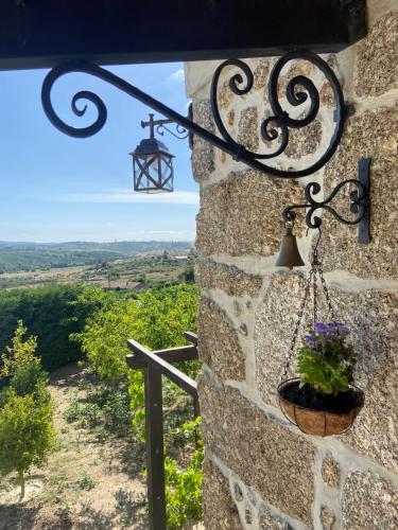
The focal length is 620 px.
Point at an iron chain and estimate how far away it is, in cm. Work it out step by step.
Location: (300, 313)
Opposite edges: (284, 380), (319, 230)
Apparent size = √((319 - 284)² + (380 - 230)²) = 154 px
Actual size ≈ 46.7 cm
Depth = focal length · actual size / apparent size = 620 · 46.7 / 154 = 188.0 cm
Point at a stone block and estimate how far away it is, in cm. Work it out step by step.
Location: (258, 448)
Opposite edges: (199, 384), (311, 506)
Apparent size = √((311 - 199)² + (506 - 384)²) = 166 px
Actual size ≈ 60.4 cm
Depth = focal length · actual size / apparent size = 620 · 60.4 / 166 = 225.6 cm
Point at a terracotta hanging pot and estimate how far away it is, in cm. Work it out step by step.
Location: (319, 408)
Opposite edges: (279, 402), (357, 414)
Apparent size = √((357 - 279)² + (414 - 402)²) = 79 px
Actual size ≈ 21.6 cm
Depth = focal length · actual size / apparent size = 620 · 21.6 / 79 = 169.5 cm
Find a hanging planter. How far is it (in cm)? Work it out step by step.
Location: (321, 371)
Opposite edges: (318, 240), (323, 435)
Apparent size = √((323 - 318)² + (435 - 240)²) = 195 px
Actual size ≈ 53.8 cm
Depth = focal length · actual size / apparent size = 620 · 53.8 / 195 = 171.1 cm
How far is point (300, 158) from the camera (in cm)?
200.3
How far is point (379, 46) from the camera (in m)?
1.675
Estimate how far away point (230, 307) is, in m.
2.461
